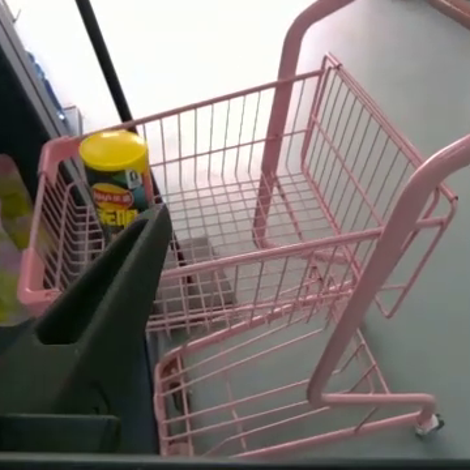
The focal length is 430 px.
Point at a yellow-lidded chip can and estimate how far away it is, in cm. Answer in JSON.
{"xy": [114, 149], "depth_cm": 45.7}
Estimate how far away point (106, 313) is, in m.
0.083
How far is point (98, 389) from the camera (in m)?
0.081
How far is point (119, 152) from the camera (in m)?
0.455
